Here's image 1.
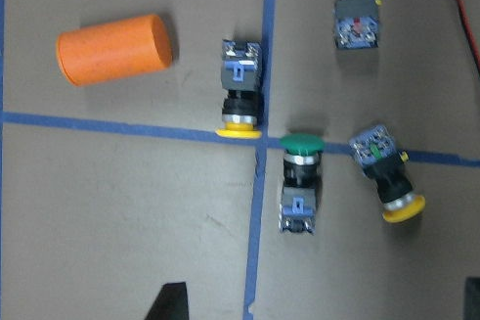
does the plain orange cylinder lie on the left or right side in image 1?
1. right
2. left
2. left
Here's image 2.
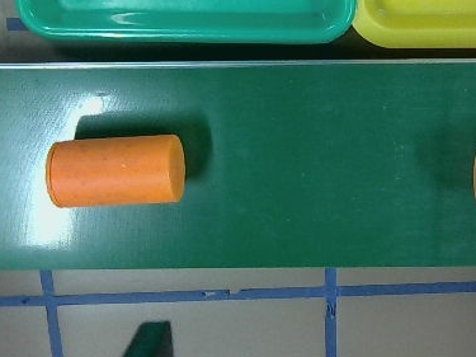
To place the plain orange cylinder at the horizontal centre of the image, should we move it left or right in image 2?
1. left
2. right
2. right
